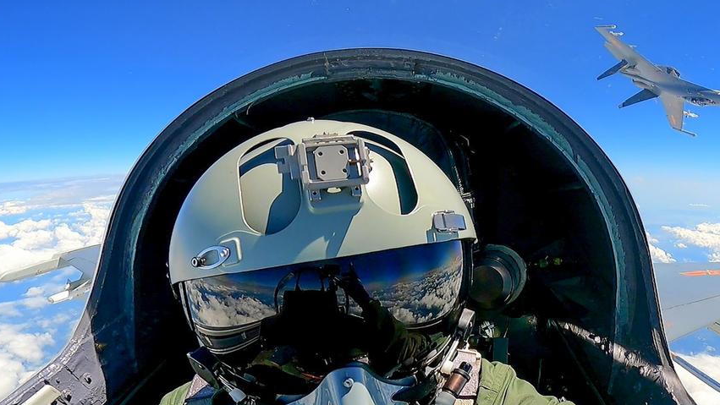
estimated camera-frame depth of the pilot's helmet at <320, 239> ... 0.435 m
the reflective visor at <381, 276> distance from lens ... 0.452 m
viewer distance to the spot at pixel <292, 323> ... 0.444 m
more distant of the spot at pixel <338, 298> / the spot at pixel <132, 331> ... the spot at pixel <132, 331>
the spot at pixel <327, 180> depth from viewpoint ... 0.439 m
